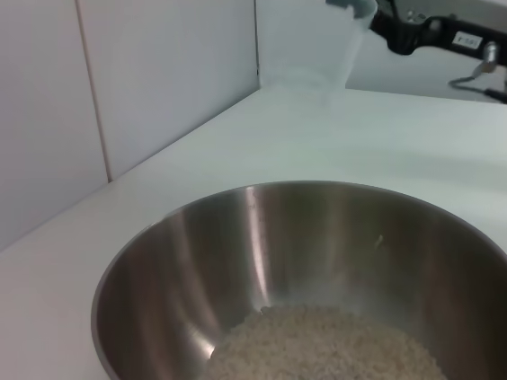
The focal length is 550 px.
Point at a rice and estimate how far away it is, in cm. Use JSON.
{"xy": [282, 343], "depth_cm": 36.2}
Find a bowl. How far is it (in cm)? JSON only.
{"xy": [376, 253], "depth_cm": 38.4}
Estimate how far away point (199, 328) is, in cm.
35.5
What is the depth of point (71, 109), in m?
0.530
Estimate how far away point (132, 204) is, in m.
0.550
